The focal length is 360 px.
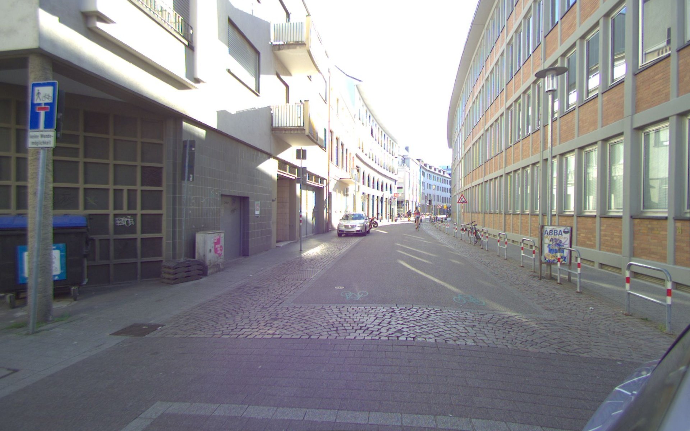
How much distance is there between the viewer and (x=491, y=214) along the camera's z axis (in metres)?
22.0

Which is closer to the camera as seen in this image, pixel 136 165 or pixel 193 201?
pixel 136 165

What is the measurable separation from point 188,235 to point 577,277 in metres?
9.22

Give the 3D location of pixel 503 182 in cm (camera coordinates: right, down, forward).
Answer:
(895, -151, 1955)

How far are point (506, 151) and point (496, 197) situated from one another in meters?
3.36

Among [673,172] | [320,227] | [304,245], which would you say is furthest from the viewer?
[320,227]

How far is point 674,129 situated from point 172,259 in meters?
10.7

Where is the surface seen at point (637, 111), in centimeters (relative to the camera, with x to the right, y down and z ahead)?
(685, -222, 822)

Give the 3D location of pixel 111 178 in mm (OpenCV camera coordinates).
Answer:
(-4758, -657, 7420)

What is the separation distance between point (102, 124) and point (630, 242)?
39.4 ft

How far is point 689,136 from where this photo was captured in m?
6.98

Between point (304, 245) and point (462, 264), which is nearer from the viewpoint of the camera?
point (462, 264)

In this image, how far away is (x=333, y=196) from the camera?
89.6 feet

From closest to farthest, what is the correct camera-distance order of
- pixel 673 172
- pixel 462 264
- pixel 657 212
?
pixel 673 172, pixel 657 212, pixel 462 264

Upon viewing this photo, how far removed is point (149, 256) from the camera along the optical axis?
25.8 feet

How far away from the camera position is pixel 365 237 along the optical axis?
1947cm

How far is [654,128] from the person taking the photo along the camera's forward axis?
26.0 ft

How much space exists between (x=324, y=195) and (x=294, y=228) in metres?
6.96

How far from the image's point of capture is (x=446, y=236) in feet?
68.3

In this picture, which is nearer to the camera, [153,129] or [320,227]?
[153,129]

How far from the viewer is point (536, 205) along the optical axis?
47.8 ft

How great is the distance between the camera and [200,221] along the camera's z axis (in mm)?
8873

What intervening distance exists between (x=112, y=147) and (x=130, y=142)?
1.20ft
